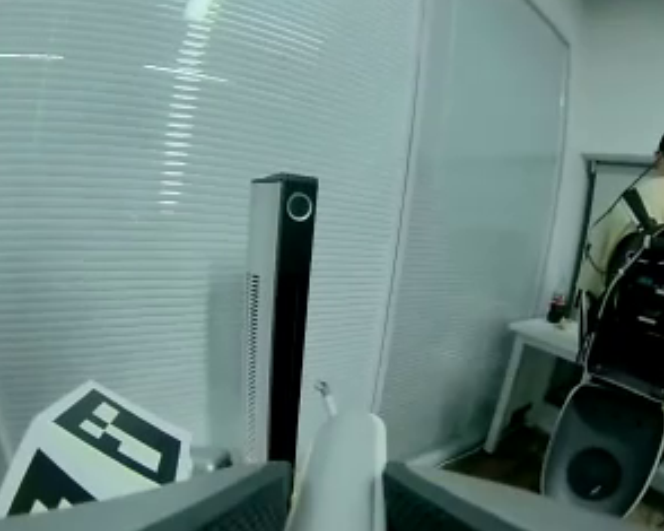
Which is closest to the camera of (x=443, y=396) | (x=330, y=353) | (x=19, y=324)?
(x=19, y=324)

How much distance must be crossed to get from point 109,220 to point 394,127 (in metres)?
0.866

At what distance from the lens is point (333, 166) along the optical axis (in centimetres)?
98.1

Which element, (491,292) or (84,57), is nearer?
(84,57)

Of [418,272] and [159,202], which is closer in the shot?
[159,202]

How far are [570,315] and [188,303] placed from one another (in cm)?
217.3

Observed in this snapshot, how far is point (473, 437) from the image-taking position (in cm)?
174.5

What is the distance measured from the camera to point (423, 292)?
1.278 m

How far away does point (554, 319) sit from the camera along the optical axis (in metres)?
1.757

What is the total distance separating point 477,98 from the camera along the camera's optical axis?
50.53 inches

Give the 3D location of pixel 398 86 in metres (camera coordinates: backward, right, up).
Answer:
(-1.068, 0.217, 0.590)

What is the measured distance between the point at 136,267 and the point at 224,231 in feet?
0.745

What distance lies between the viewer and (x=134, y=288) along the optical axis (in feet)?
2.388

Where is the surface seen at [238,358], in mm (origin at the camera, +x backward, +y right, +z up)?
(-897, -258, -251)

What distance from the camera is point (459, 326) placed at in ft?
4.762

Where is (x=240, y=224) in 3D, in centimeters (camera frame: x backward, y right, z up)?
(-85.4, -23.1, 10.5)

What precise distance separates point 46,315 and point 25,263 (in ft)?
0.397

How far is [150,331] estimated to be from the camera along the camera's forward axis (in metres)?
0.758

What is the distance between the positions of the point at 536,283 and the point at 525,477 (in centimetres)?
109.0

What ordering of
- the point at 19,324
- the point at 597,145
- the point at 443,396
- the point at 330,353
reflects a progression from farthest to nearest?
the point at 597,145, the point at 443,396, the point at 330,353, the point at 19,324

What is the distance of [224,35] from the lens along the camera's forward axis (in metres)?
0.753

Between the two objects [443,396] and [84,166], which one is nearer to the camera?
[84,166]

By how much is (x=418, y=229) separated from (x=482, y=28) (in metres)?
0.934
